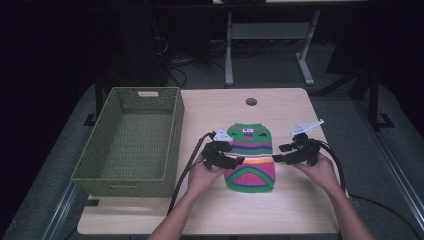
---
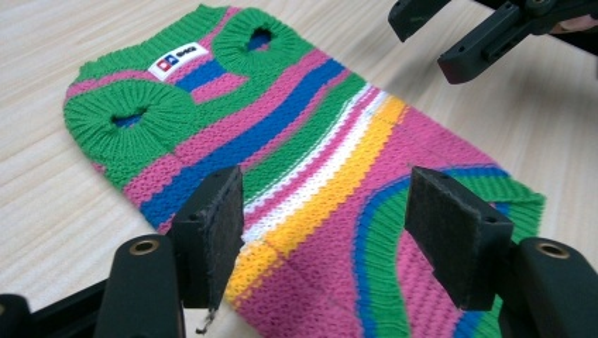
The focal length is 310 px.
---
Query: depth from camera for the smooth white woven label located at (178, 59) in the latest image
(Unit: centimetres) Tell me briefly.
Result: About 19 cm.
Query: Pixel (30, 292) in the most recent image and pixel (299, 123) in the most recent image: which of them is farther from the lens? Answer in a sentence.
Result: The more distant is pixel (299, 123) in the most recent image.
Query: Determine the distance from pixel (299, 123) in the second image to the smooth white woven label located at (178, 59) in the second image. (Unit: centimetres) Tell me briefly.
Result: Somewhere around 9 cm.
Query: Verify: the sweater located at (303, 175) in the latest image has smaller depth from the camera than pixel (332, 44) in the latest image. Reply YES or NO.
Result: YES
